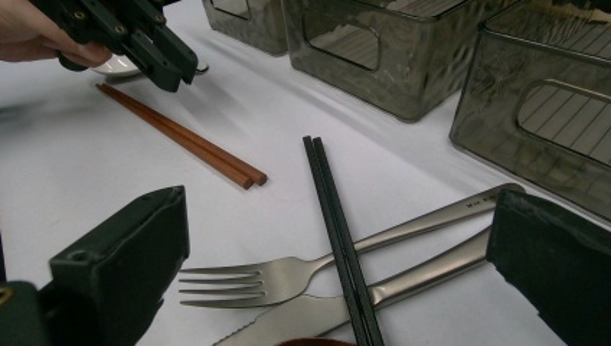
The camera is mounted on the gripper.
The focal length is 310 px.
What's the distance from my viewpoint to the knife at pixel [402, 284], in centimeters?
14.6 centimeters
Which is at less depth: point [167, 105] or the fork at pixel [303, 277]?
The fork at pixel [303, 277]
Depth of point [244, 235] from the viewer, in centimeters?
18.3 centimeters
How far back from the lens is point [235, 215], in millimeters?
195 millimeters
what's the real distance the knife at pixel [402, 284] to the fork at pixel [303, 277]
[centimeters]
4.8 centimeters
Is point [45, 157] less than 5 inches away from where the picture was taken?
No
